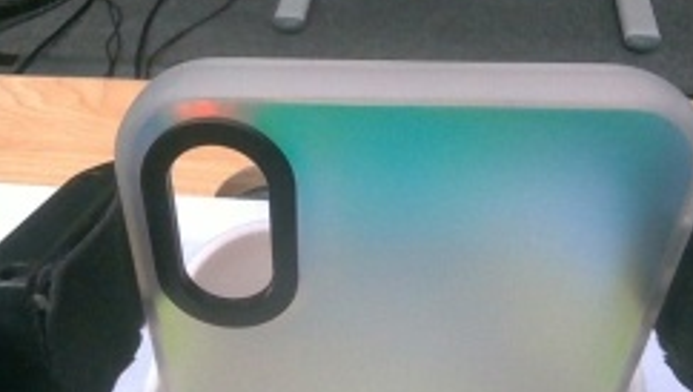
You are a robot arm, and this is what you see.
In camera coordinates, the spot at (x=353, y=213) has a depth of 0.073 metres.
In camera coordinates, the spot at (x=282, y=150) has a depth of 0.069 metres.
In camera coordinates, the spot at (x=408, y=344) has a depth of 0.083 metres.
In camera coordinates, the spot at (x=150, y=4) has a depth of 1.457 metres.
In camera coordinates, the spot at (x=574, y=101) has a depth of 0.066 metres.
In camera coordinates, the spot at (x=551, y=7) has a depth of 1.410 metres.
